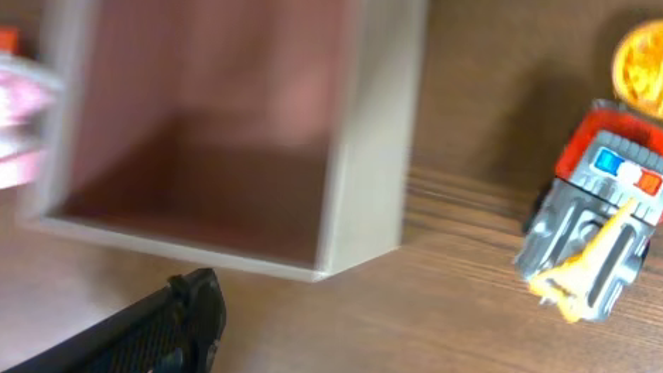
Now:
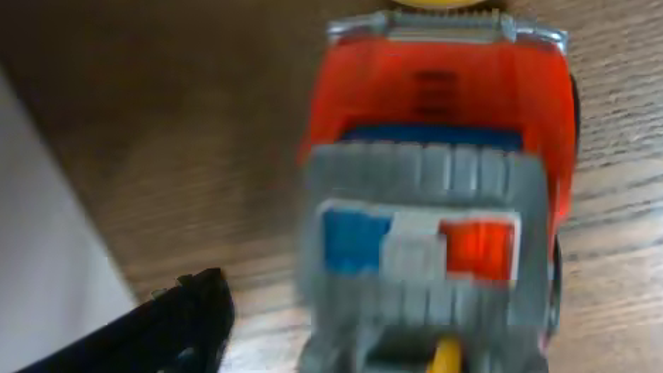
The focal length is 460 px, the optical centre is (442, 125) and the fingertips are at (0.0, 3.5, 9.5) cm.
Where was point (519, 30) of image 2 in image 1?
out of view
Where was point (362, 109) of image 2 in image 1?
[615, 130]
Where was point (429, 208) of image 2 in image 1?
[638, 163]
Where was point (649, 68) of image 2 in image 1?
out of view
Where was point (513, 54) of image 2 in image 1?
out of view
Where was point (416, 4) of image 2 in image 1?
[637, 109]
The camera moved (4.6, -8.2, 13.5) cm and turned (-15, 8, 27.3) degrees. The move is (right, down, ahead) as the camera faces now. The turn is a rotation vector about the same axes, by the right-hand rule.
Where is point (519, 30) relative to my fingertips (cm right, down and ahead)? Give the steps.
In image 1: out of view, so can't triangulate
Estimated depth: about 9.5 cm
Right of the camera = (x - centre x) * depth / focal length = (519 - 442) * 9.5 / 460 = 1.6 cm
Down from the camera = (y - centre y) * depth / focal length = (30 - 125) * 9.5 / 460 = -2.0 cm
From the fingertips = (right, down, depth) - fingertips = (1.6, -2.0, 9.5) - (0.0, 3.5, 9.5) = (1.6, -5.5, 0.0) cm
If I closed now, would that point be between the fingertips? no
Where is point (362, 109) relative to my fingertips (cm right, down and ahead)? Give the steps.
In image 1: (615, 130)
Lens distortion: small
With the camera's turn undone = (615, 130) rotated by (15, -8, -27.3) degrees = (508, -54)
Parallax in y = -54 - 109 = -163 px
Pixels from centre = -54 - 125 = -179 px
Depth = (focal length * move down - pixels from centre * move ahead) / parallax = (460 * (-8.2) - (-179) * 13.5) / (-163) = (-3772 - (-2416.5)) / (-163) = -1355.5 / (-163) = 8.3 cm
Right of the camera = (x - centre x) * depth / focal length = (362 - 442) * 8.3 / 460 = -1.4 cm
Down from the camera = (y - centre y) * depth / focal length = (109 - 125) * 8.3 / 460 = -0.3 cm
From the fingertips = (right, down, depth) - fingertips = (-1.4, -0.3, 8.3) - (0.0, 3.5, 9.5) = (-1.4, -3.8, -1.2) cm
If I closed now, would that point be between the fingertips? no
